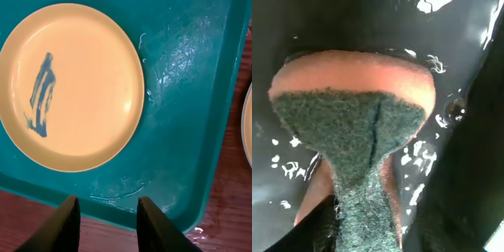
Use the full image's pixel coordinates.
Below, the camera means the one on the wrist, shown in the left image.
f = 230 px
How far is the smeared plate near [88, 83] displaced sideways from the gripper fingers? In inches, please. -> Close to 1 in left.
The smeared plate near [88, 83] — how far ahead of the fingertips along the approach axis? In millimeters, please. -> The smeared plate near [88, 83] is 185 mm ahead.
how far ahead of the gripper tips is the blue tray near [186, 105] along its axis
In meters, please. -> The blue tray near [186, 105]: 0.15 m.
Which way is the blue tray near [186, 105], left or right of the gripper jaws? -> Looks like right.
